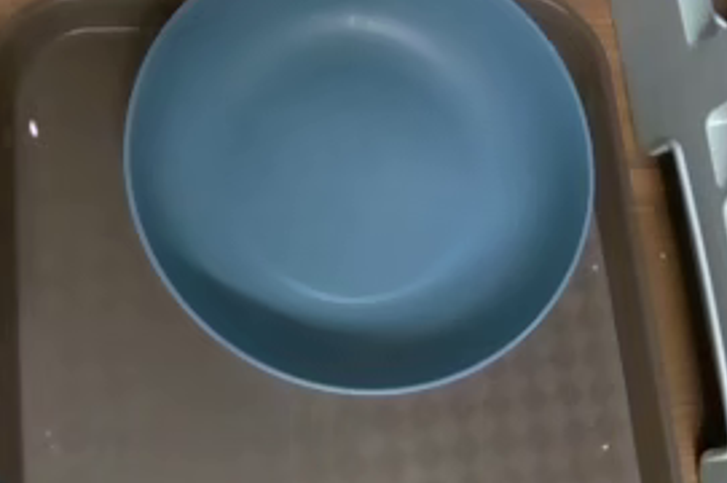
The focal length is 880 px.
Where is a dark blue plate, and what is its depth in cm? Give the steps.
Position in the image: (358, 165)
Endpoints: (127, 166), (588, 166)
Apparent span = 588 - 127 = 461 px
True span ~ 20.0 cm
Distance from the camera = focal length * true span / apparent span = 880 * 20.0 / 461 = 38.2 cm
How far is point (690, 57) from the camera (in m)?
0.408
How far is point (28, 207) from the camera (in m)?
0.379
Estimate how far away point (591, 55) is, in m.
0.451
